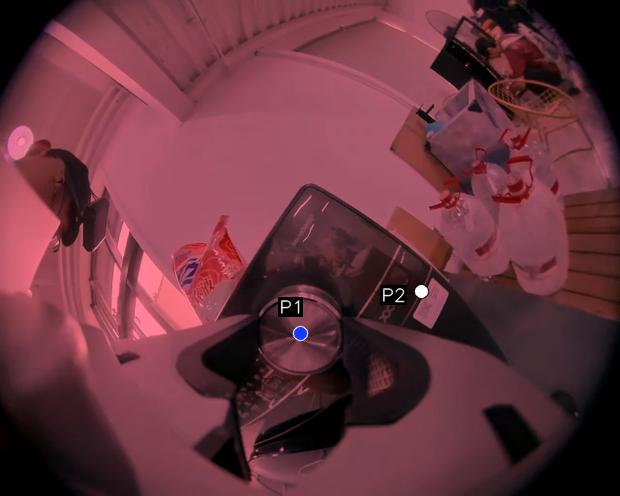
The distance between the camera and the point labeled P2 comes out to 114 millimeters.
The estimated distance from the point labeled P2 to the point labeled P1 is 117 millimeters.
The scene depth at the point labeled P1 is 88 millimeters.
